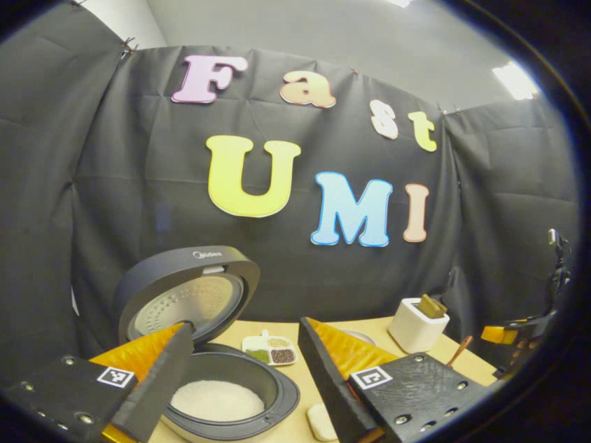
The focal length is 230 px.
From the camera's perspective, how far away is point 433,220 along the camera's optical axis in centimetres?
110.9

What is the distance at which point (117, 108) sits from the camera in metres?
0.609

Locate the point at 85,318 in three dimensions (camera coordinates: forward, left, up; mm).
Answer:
(609, 962, -548)

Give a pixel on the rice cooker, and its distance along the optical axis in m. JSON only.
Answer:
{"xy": [224, 393], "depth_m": 0.338}

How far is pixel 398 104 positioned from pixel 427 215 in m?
0.710

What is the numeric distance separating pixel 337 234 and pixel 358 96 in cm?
79.0

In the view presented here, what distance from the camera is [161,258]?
223 mm

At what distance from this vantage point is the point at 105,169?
622 millimetres

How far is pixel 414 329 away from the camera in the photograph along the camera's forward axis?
0.650m

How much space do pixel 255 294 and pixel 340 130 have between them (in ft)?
2.898

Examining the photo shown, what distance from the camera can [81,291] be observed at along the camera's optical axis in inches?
23.80

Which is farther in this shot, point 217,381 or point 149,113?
point 149,113

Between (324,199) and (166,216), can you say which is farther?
(324,199)

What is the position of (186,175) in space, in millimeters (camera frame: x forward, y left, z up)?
(757, 405, 204)

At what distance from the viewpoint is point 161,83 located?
68.0 cm

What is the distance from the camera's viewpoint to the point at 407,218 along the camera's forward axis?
104.3cm

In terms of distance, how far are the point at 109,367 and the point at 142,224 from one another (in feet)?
2.747

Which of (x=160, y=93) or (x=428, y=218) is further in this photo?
(x=428, y=218)
